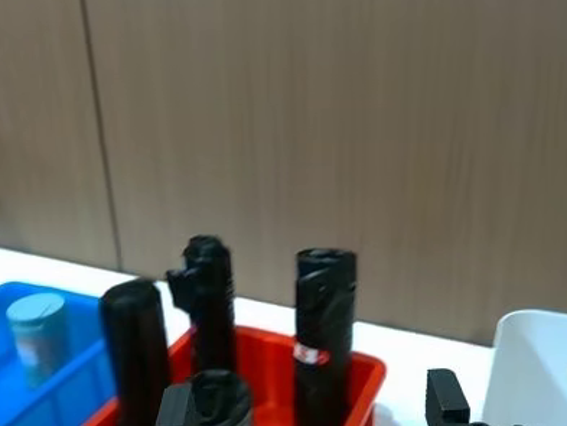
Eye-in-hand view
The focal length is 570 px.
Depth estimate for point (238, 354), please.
19.5 inches or so.
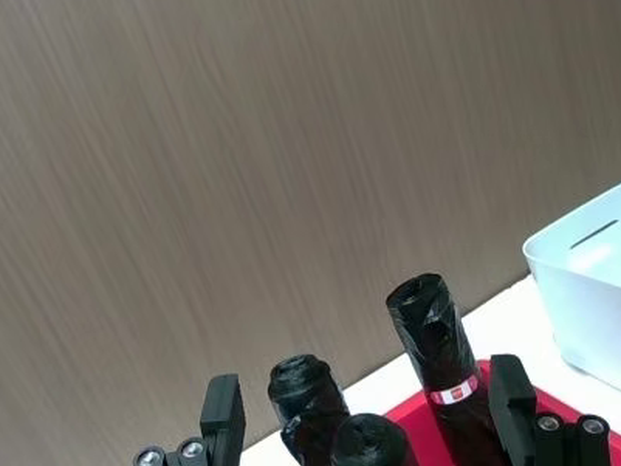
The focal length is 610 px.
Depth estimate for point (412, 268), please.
25.1 inches or so.
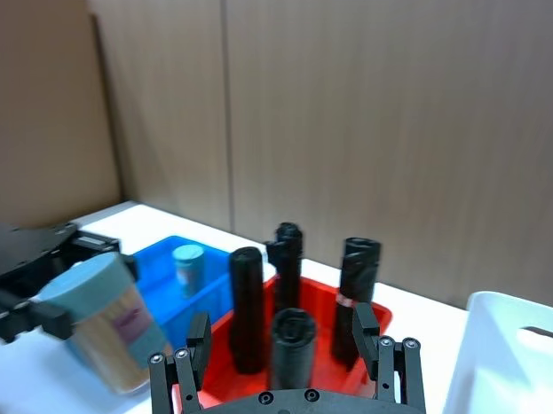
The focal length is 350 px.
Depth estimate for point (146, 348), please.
8.5 inches or so.
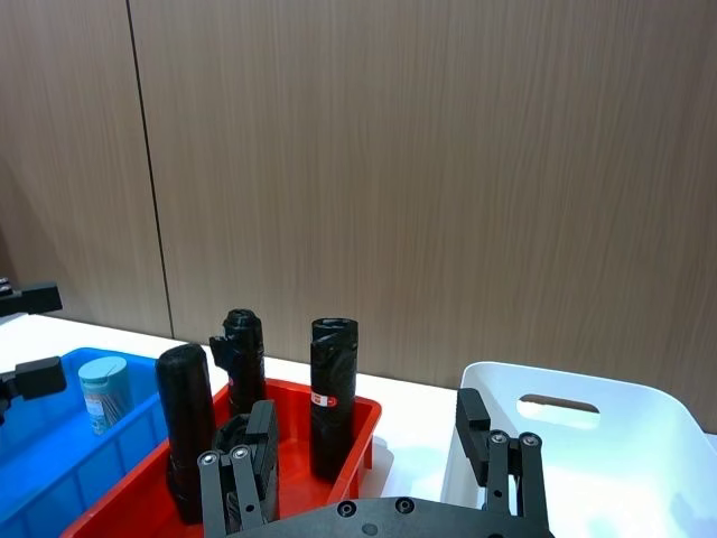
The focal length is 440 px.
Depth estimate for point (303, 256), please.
24.7 inches or so.
